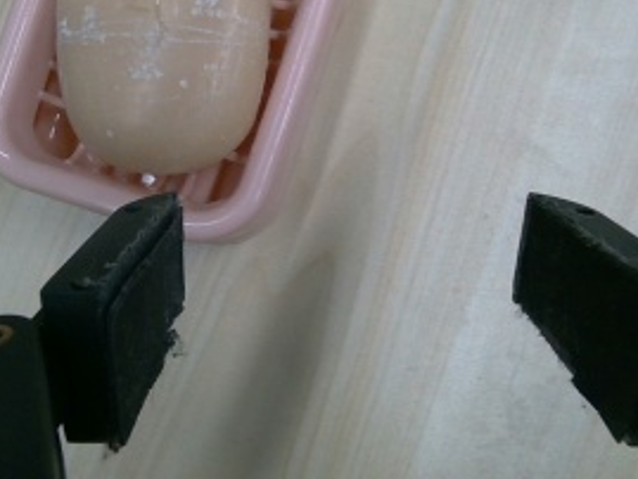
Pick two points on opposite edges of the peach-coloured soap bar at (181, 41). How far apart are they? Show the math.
Physical size ≈ 5.4 cm
Endpoints: (58, 41), (266, 41)
Size in the image = 266 - 58 = 208 px
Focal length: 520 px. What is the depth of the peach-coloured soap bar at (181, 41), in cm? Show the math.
Distance from the camera = focal length · physical size / size in the image = 520 · 5.4 / 208 = 13.5 cm
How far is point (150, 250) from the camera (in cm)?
8.2
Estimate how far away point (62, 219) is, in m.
0.17
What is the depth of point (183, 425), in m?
0.17
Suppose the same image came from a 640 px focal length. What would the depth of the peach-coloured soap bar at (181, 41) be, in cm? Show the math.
Distance from the camera = focal length · physical size / size in the image = 640 · 5.4 / 208 = 16.6 cm
